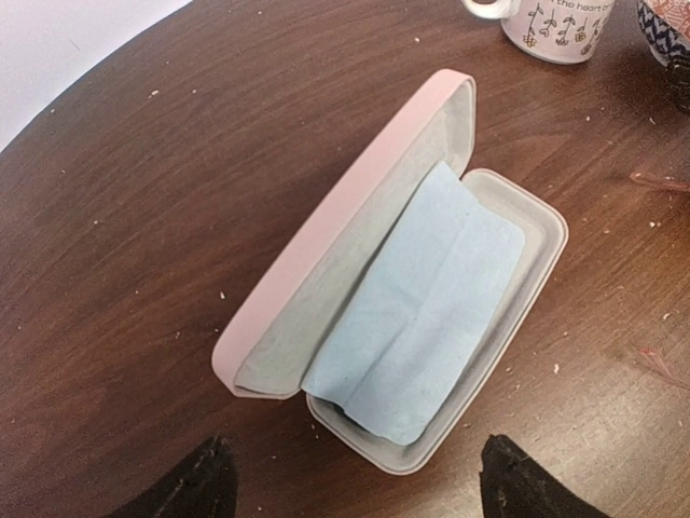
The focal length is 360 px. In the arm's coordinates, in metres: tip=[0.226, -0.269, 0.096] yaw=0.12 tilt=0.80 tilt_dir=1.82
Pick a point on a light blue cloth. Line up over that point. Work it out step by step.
Light blue cloth: pixel (391, 360)
Going straight down, the gripper lands at: (377, 436)
Error right in the image ≈ 0.008 m
Error up in the image ≈ 0.037 m
Image right, in the arm's axes = (cos(yaw), sin(yaw)) = (cos(0.12), sin(0.12)) = (0.993, 0.120)
Image up, in the arm's axes = (-sin(yaw), cos(yaw)) = (-0.120, 0.993)
Move = error right · image right + error up · image up = 0.008 · (0.993, 0.120) + 0.037 · (-0.120, 0.993) = (0.004, 0.038) m
Goal = tip + move = (0.226, -0.269) + (0.004, 0.038) = (0.230, -0.231) m
Length of the move = √(0.004² + 0.038²) = 0.038 m
Already lined up (within 0.02 m)? 0.038 ≥ 0.02, so no
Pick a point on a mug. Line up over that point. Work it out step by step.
Mug: pixel (559, 31)
Going straight down, the gripper lands at: (377, 436)
Error right in the image ≈ 0.144 m
Error up in the image ≈ 0.254 m
Image right, in the arm's axes = (cos(yaw), sin(yaw)) = (cos(0.12), sin(0.12)) = (0.993, 0.120)
Image up, in the arm's axes = (-sin(yaw), cos(yaw)) = (-0.120, 0.993)
Move = error right · image right + error up · image up = 0.144 · (0.993, 0.120) + 0.254 · (-0.120, 0.993) = (0.113, 0.270) m
Goal = tip + move = (0.226, -0.269) + (0.113, 0.270) = (0.339, 0.001) m
Length of the move = √(0.113² + 0.270²) = 0.293 m
Already lined up (within 0.02 m)? 0.293 ≥ 0.02, so no
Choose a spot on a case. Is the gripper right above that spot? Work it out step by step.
Case: pixel (264, 350)
Going straight down, the gripper lands at: (377, 436)
Error right in the image ≈ -0.033 m
Error up in the image ≈ 0.033 m
Image right, in the arm's axes = (cos(yaw), sin(yaw)) = (cos(0.12), sin(0.12)) = (0.993, 0.120)
Image up, in the arm's axes = (-sin(yaw), cos(yaw)) = (-0.120, 0.993)
Move = error right · image right + error up · image up = -0.033 · (0.993, 0.120) + 0.033 · (-0.120, 0.993) = (-0.037, 0.029) m
Goal = tip + move = (0.226, -0.269) + (-0.037, 0.029) = (0.189, -0.240) m
Length of the move = √((-0.037)² + 0.029²) = 0.047 m
Lined up (within 0.02 m)? 0.047 ≥ 0.02, so no
